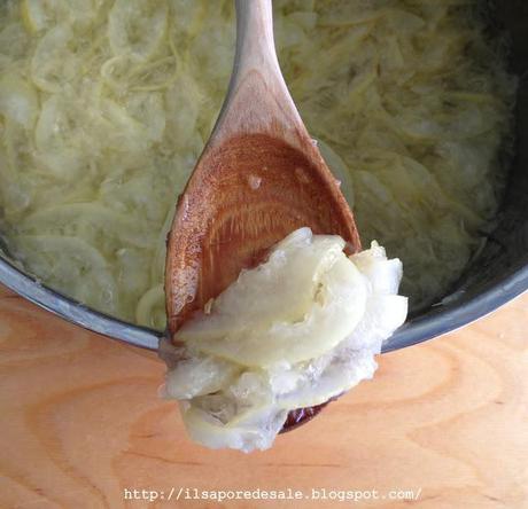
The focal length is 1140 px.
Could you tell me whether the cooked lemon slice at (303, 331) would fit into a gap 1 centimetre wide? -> no
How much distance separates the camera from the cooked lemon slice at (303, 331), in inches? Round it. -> 13
